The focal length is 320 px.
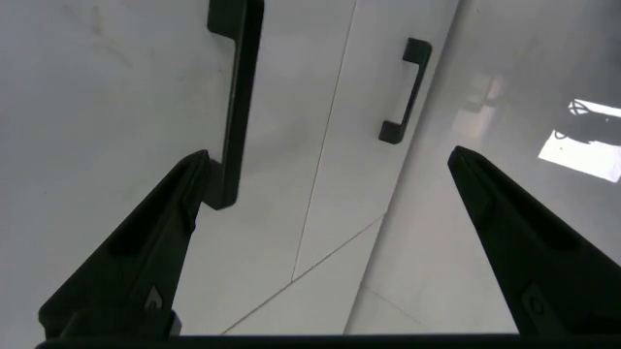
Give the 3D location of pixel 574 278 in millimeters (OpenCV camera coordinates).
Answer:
(59, 22, 71)

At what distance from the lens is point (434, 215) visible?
522mm

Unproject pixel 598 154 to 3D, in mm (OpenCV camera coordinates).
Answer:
(358, -33, 395)

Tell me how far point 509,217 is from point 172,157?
0.137 m

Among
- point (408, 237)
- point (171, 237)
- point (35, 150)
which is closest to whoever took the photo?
point (171, 237)

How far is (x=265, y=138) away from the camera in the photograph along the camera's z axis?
204 millimetres

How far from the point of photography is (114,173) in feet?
0.434

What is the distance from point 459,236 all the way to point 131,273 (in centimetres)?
52.2

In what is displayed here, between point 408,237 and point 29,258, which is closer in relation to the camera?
point 29,258

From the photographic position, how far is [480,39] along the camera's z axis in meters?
0.433

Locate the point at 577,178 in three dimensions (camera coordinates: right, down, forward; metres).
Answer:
(0.346, -0.003, 0.411)

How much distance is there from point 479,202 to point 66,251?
0.526ft

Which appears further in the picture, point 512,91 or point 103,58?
point 512,91

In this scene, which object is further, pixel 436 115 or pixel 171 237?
pixel 436 115

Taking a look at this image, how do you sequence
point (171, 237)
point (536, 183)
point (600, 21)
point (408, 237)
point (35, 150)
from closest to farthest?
point (171, 237) → point (35, 150) → point (600, 21) → point (536, 183) → point (408, 237)

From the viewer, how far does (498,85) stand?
1.428ft

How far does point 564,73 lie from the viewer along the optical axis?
1.296ft

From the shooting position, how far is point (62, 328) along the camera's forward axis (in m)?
0.062

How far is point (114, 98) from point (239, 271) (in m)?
0.157

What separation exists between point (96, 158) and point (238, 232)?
0.369ft

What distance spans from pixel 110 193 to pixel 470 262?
51.9 centimetres

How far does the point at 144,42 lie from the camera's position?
12.1 cm

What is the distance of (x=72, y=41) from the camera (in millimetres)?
105
